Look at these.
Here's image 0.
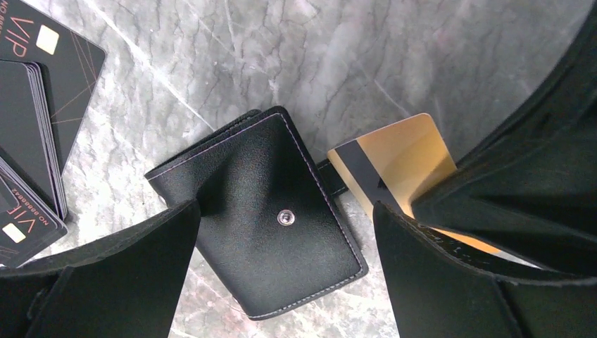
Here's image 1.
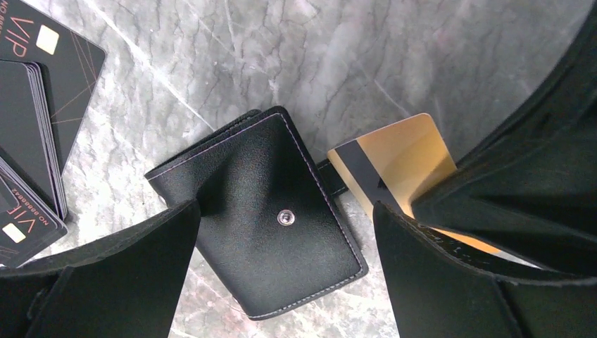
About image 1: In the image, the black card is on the left.
